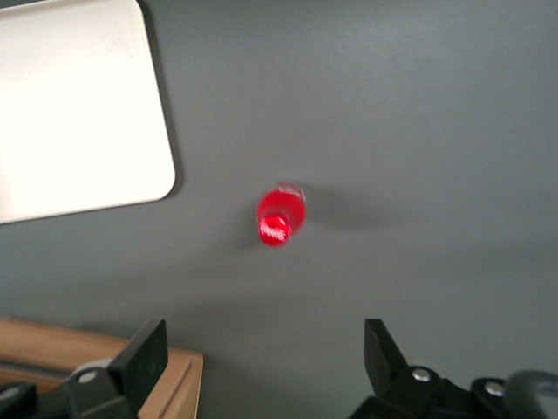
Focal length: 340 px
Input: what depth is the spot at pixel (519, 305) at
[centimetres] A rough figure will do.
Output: Approximately 46 cm
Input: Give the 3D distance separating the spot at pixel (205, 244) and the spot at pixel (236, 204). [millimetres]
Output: Approximately 72 mm
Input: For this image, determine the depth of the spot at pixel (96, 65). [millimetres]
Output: Approximately 423 mm
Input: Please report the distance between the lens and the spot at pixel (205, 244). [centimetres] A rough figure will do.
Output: Approximately 46 cm
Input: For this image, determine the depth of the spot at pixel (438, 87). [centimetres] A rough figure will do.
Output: Approximately 42 cm
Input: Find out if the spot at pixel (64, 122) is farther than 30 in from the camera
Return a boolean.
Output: False
